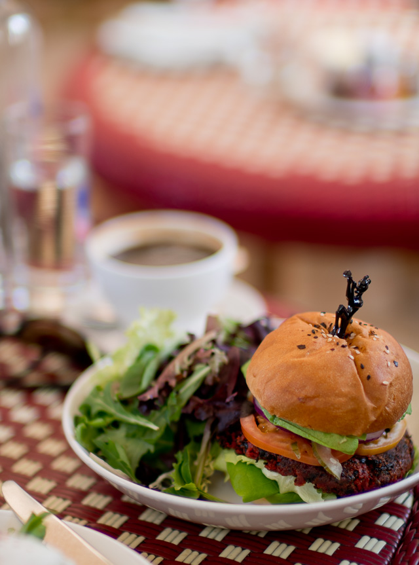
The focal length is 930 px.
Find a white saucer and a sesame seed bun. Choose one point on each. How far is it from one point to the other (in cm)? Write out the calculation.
White saucer: at (114, 333), depth ≈ 74.3 cm
Sesame seed bun: at (331, 375), depth ≈ 50.6 cm
Gap across the image ≈ 14.3 cm
Depth gap = 74.3 - 50.6 = 23.7 cm
Total distance = sqrt(gap across the image^2 + depth gap^2) = sqrt(14.3^2 + 23.7^2) = 27.7 cm
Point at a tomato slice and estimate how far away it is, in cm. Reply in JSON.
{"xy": [281, 441], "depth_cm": 52.3}
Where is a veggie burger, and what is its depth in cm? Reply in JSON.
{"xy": [330, 402], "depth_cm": 50.3}
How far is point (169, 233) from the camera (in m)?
0.790
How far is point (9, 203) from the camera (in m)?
0.774
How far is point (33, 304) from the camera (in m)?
0.779
